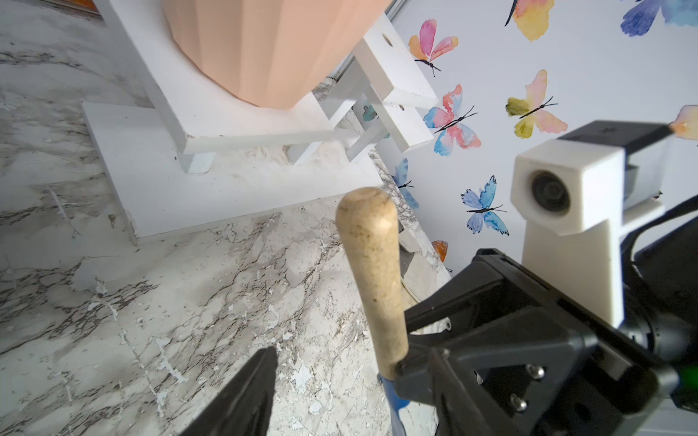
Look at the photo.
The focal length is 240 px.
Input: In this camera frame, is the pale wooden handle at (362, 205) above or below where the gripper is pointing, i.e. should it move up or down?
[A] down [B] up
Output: B
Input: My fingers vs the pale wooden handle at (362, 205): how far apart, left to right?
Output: Right by 0.3 centimeters
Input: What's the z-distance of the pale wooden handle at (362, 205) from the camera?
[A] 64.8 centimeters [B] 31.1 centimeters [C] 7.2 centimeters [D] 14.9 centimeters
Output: C
